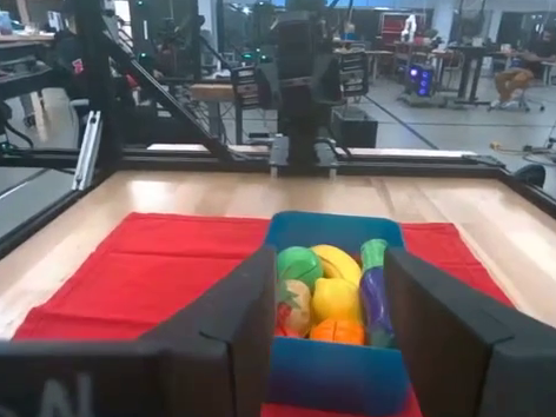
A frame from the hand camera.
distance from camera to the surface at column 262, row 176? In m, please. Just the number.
0.697
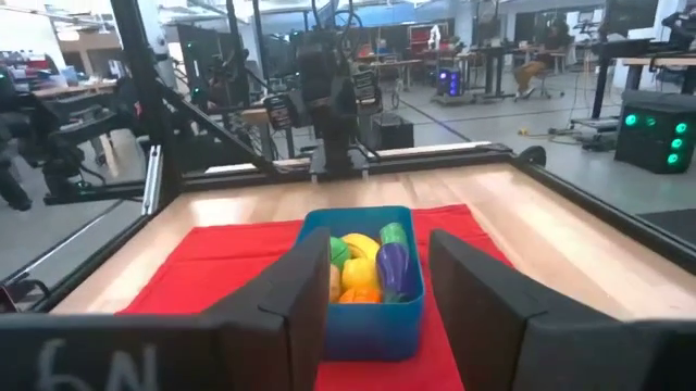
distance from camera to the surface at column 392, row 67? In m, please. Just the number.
4.553
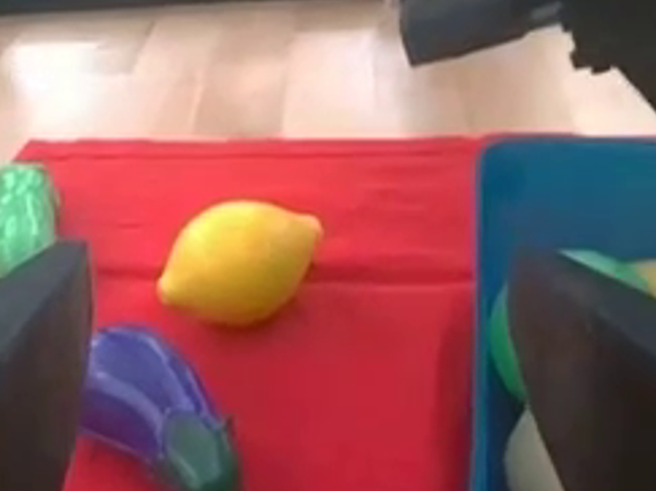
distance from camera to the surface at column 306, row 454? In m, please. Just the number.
0.272
